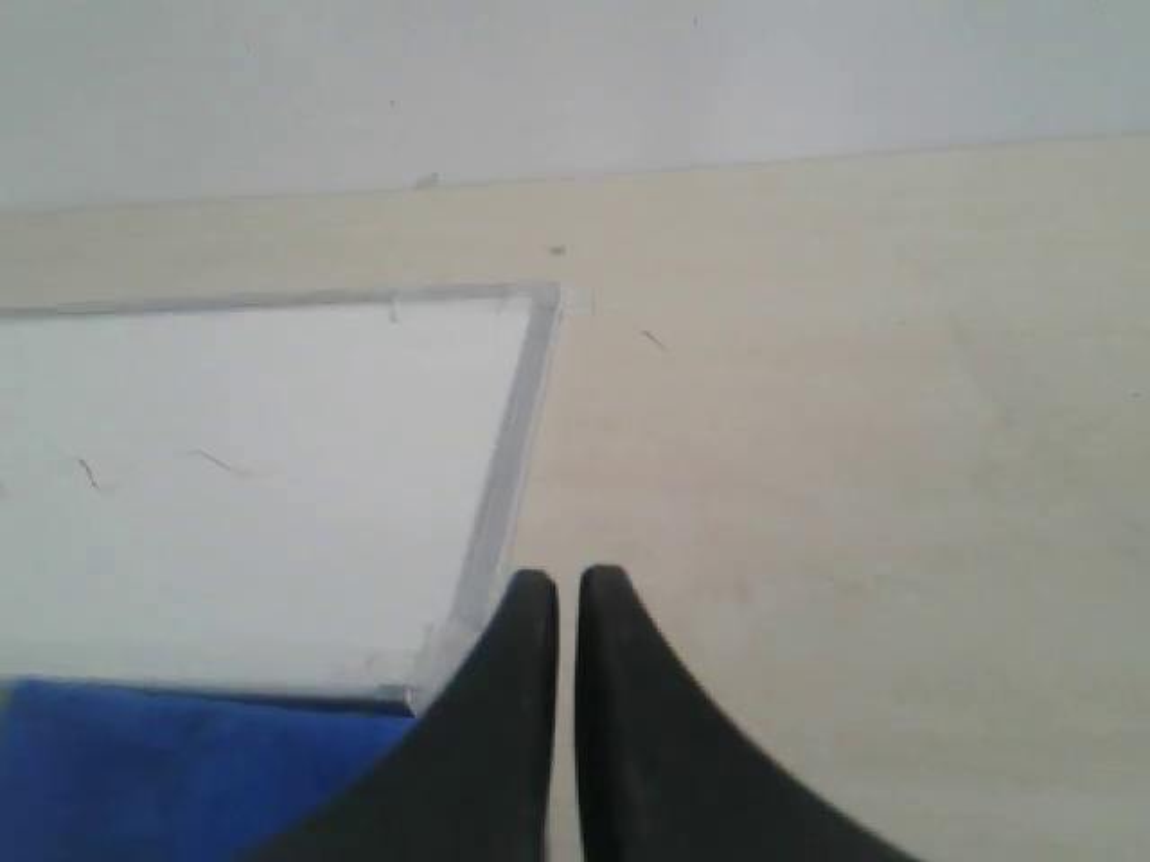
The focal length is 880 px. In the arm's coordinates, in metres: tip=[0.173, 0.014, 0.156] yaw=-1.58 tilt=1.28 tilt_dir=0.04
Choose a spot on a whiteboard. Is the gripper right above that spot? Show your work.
Whiteboard: pixel (272, 467)
Going straight down, the gripper lands: below the picture
Offset right in the picture ~ -0.175 m
Offset up in the picture ~ 0.253 m
Picture right, in the arm's axes = (cos(yaw), sin(yaw)) = (cos(-1.58), sin(-1.58)) = (-0.009, -1.000)
Picture up, in the arm's axes = (-sin(yaw), cos(yaw)) = (1.000, -0.009)
Move = offset right * picture right + offset up * picture up = -0.175 * (-0.009, -1.000) + 0.253 * (1.000, -0.009) = (0.255, 0.173) m
Target = tip + move = (0.173, 0.014) + (0.255, 0.173) = (0.428, 0.187) m
Distance to move = sqrt(0.255**2 + 0.173**2) = 0.308 m
Lined up (within 0.02 m)? 0.308 >= 0.02, so no
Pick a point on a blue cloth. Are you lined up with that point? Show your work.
Blue cloth: pixel (182, 774)
Going straight down, the gripper lands: below the picture
Offset right in the picture ~ -0.141 m
Offset up in the picture ~ 0.071 m
Picture right, in the arm's axes = (cos(yaw), sin(yaw)) = (cos(-1.58), sin(-1.58)) = (-0.009, -1.000)
Picture up, in the arm's axes = (-sin(yaw), cos(yaw)) = (1.000, -0.009)
Move = offset right * picture right + offset up * picture up = -0.141 * (-0.009, -1.000) + 0.071 * (1.000, -0.009) = (0.072, 0.140) m
Target = tip + move = (0.173, 0.014) + (0.072, 0.140) = (0.245, 0.154) m
Distance to move = sqrt(0.072**2 + 0.140**2) = 0.157 m
Lined up (within 0.02 m)? 0.157 >= 0.02, so no
